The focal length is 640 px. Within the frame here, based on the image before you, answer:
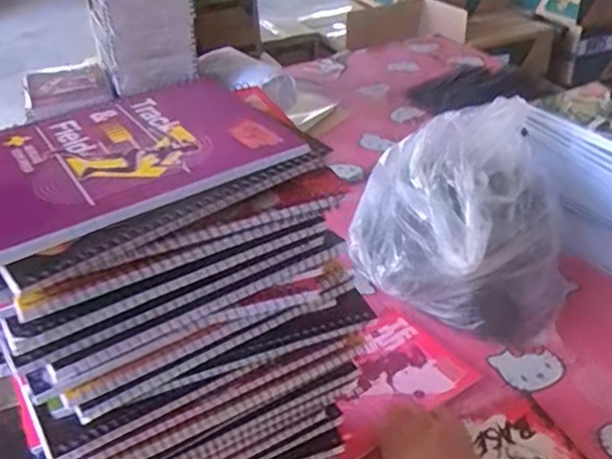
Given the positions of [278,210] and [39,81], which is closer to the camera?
[278,210]

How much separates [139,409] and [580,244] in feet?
2.272

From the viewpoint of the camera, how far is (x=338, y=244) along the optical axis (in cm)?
42.4

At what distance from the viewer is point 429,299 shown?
0.786 metres

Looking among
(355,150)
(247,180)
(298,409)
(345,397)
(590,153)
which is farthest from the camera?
(355,150)

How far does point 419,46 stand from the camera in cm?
175.6

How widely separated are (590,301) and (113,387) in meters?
0.681

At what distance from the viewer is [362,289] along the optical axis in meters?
0.893

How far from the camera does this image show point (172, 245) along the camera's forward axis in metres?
0.361

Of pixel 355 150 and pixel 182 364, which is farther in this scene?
pixel 355 150

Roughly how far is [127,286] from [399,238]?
1.527ft

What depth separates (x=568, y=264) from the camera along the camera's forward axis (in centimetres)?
88.8

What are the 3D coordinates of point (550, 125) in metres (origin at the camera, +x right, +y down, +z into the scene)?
(0.331, -0.142, 0.877)

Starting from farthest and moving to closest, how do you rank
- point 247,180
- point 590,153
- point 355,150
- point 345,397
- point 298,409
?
point 355,150, point 590,153, point 345,397, point 298,409, point 247,180

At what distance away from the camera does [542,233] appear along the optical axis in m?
0.799

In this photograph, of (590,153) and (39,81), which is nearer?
(590,153)

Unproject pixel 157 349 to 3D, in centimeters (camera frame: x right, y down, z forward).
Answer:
(-9.0, 7.2, 38.2)

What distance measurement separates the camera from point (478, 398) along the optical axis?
0.723 meters

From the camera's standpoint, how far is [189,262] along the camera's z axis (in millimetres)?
369

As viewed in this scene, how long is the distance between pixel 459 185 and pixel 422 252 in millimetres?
90

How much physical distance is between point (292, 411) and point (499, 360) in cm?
39.1

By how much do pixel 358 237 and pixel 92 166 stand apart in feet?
1.756

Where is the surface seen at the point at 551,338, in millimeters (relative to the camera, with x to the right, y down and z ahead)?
(298, 133, 788)
